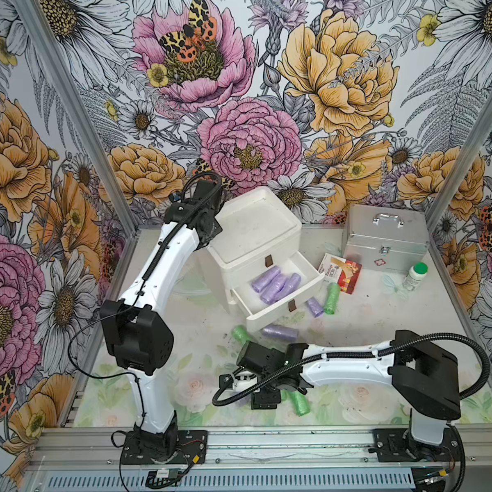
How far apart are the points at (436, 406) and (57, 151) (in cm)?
102.9
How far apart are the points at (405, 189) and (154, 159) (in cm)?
89.8
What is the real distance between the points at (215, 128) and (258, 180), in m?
0.229
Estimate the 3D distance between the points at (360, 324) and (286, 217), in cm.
40.8
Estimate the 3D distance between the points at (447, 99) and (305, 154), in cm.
43.6
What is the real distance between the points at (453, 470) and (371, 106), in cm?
96.1
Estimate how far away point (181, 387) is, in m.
0.847
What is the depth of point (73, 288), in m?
0.911
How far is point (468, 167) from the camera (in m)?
1.034
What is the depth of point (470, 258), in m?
1.032
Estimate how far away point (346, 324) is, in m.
0.980
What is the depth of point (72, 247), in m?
0.906
